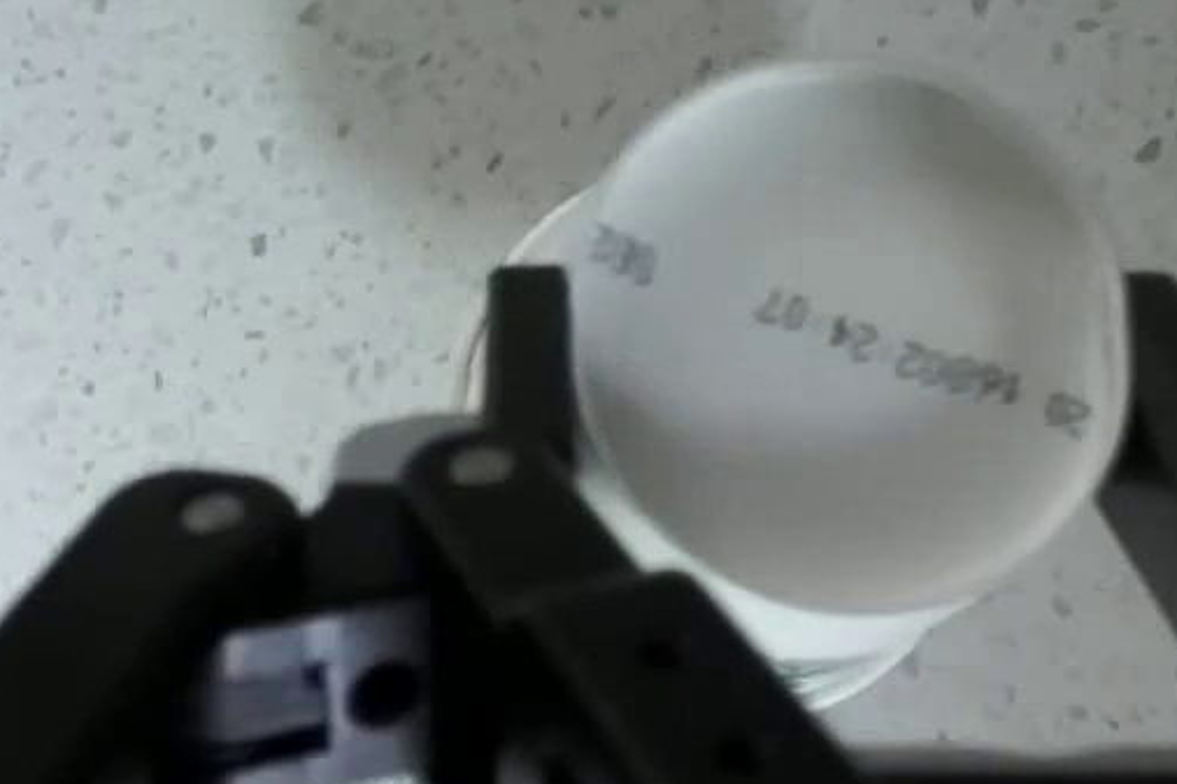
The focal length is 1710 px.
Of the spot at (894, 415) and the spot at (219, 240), the spot at (219, 240) is lower.
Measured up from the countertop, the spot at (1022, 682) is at 0.000 metres.
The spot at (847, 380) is 0.133 metres above the countertop.
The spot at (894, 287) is 0.130 metres above the countertop.
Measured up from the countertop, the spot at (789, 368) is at 0.132 metres.
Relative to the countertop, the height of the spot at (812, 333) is 0.131 metres.
